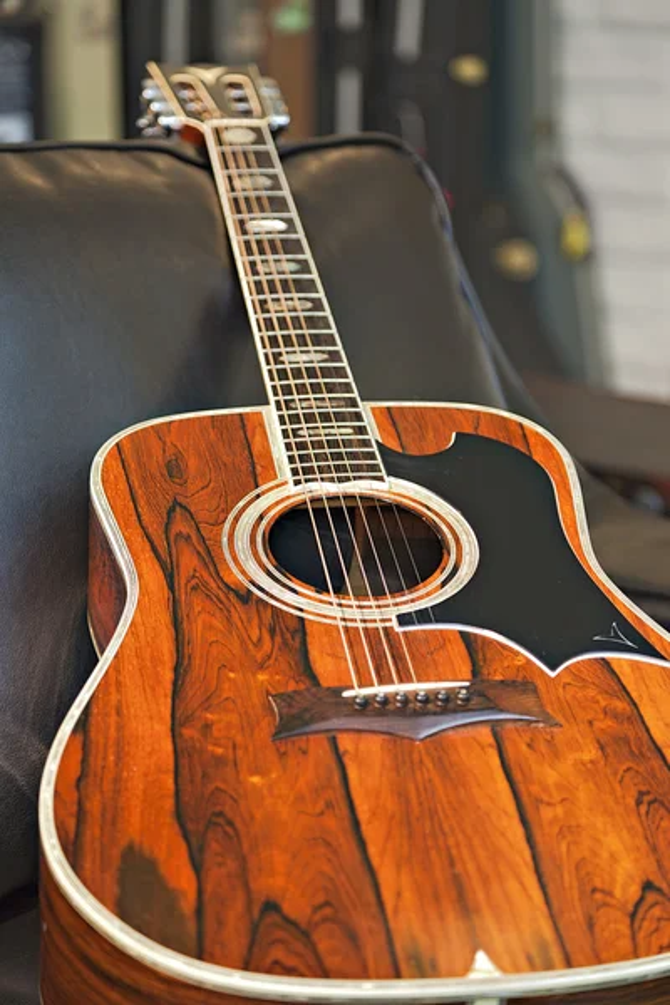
(1) What's the overall length of the fret at (325, 451)? In cm, please.
Solution: 5.2 centimeters
(2) To pick up the guitar neck at (290, 312), how wide is it across? In cm, please.
Solution: 4.9 centimeters
(3) Along whichever side is longest, how long is the sound hole at (355, 546)? In cm, please.
Solution: 10.2 centimeters
(4) For the sound hole at (355, 546) and the guitar headstock at (208, 97), which is farther from the camera?
Solution: the guitar headstock
